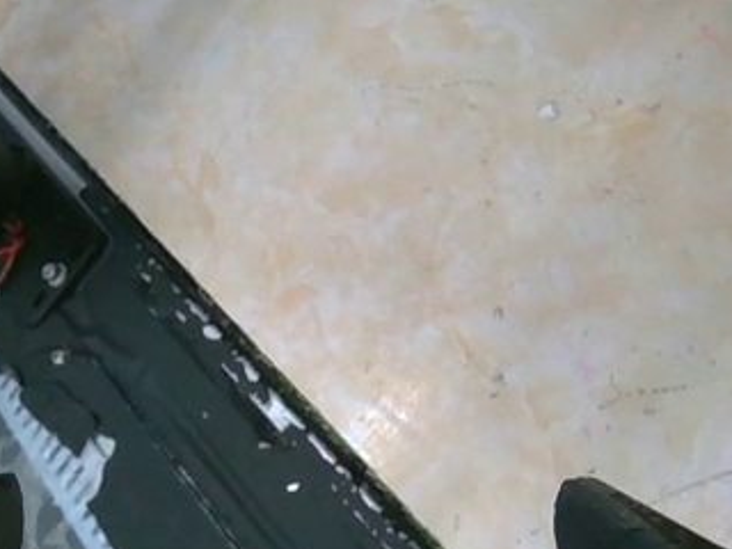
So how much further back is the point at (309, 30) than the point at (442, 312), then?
94 mm

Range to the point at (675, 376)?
336 mm

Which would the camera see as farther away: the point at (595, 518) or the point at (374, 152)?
the point at (374, 152)

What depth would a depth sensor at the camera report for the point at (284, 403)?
413 mm

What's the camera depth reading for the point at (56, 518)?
451 mm

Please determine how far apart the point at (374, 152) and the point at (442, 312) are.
92 mm

